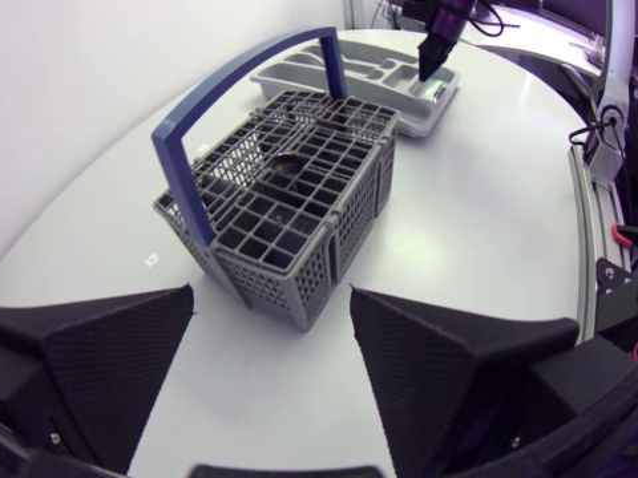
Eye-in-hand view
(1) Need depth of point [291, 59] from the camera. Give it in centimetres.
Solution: 57.8 cm.
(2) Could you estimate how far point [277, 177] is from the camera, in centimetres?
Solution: 23.8 cm.
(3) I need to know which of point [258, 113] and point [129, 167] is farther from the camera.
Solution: Point [129, 167].
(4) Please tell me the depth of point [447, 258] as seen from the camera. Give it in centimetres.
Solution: 31.6 cm.
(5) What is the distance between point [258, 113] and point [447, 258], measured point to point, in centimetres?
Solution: 25.9 cm.
